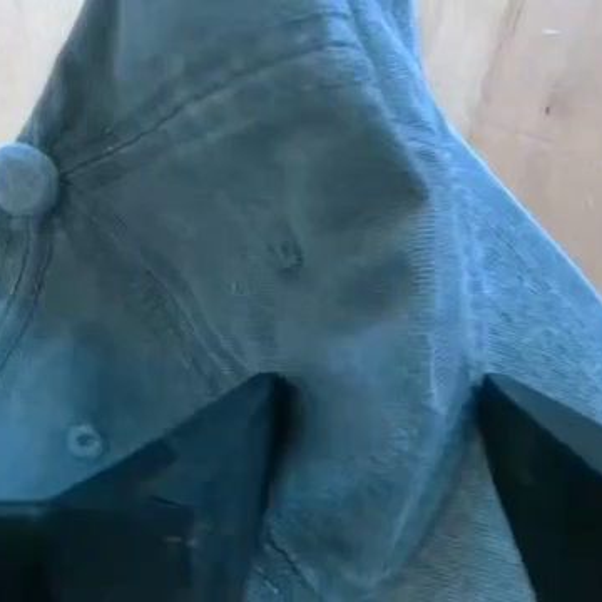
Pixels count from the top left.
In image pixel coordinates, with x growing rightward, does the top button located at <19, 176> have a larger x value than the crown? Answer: No
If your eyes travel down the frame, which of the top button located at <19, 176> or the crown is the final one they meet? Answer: The crown
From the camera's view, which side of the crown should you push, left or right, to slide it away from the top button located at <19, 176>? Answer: Left
